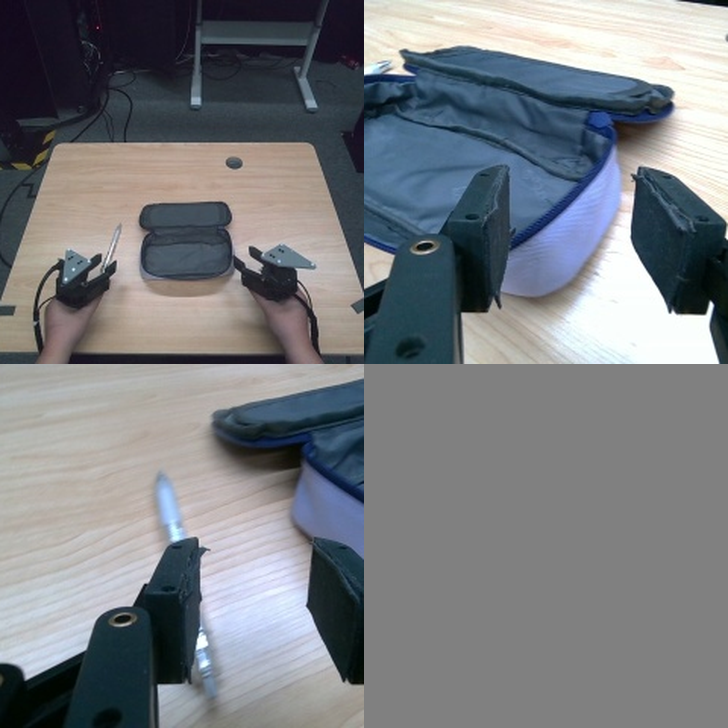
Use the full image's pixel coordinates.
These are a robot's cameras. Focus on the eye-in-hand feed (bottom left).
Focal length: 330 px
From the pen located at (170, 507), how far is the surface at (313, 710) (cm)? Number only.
12.5

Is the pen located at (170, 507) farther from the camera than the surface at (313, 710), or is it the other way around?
pen located at (170, 507)

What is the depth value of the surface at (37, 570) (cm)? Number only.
17.9

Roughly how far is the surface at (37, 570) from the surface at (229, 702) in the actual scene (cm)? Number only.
11.7

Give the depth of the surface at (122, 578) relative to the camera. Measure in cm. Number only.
17.3

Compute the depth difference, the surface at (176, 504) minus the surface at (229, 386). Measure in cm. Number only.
-12.1

